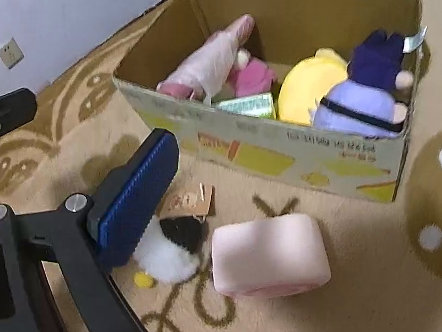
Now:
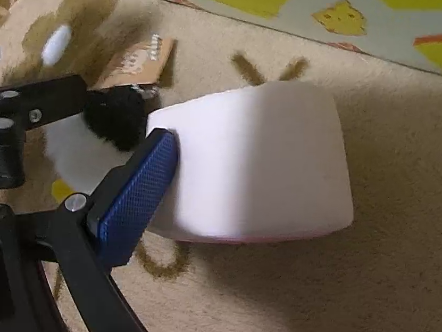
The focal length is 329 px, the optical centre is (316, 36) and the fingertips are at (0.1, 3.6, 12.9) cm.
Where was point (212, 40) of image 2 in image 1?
[238, 187]
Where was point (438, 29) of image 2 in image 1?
[367, 182]
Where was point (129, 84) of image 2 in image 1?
[190, 215]
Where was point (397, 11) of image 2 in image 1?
[344, 176]
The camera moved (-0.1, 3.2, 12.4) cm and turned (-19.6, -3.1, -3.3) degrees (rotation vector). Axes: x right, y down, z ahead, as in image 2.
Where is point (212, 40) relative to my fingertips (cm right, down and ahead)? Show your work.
In image 1: (238, 187)
Lens distortion: too large to triangulate
Depth ≈ 18.2 cm
Right of the camera ≈ -6.0 cm
Down from the camera ≈ 0.2 cm
Offset = (right, down, depth) − fingertips = (-6.0, 0.2, 18.2) − (0.1, 3.6, 12.9) = (-6.1, -3.4, 5.3) cm
If I closed now, would that point be between the fingertips? no
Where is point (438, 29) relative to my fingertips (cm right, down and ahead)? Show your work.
In image 1: (367, 182)
Lens distortion: large, but it has little effect on this depth
With the camera's turn undone = (367, 182) rotated by (19.6, 3.1, 3.3) degrees = (376, 65)
Shift in x = 376 − 438 = -62 px
Pixels from centre = 376 − 316 = 60 px
Depth = (focal length × move right − pixels from centre × move ahead) / shift = (329 × (-0.1) − 60 × 12.4) / (-62) = (-32.9 − 744) / (-62) = -776.9 / (-62) = 12.5 cm
Right of the camera ≈ 4.8 cm
Down from the camera ≈ -0.3 cm
Offset = (right, down, depth) − fingertips = (4.8, -0.3, 12.5) − (0.1, 3.6, 12.9) = (4.7, -3.9, -0.4) cm
If I closed now, would that point be between the fingertips? no
